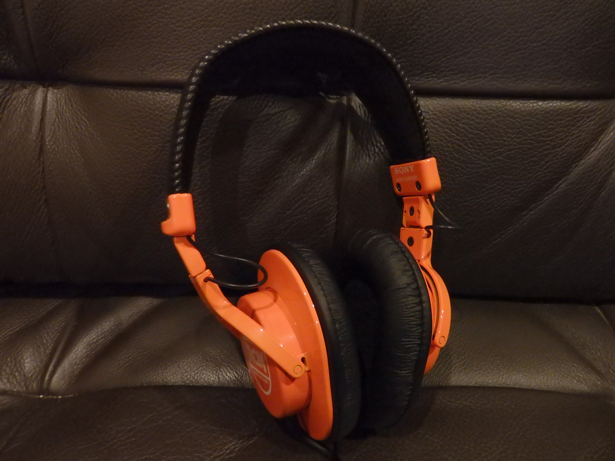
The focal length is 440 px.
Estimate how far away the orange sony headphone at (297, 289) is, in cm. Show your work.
Opposite edges: (315, 21), (315, 440)
True size across the line of sight ≈ 22.0 cm
Size in the image = 440 - 21 = 419 px
Depth = focal length · true size / size in the image = 440 · 22.0 / 419 = 23.1 cm
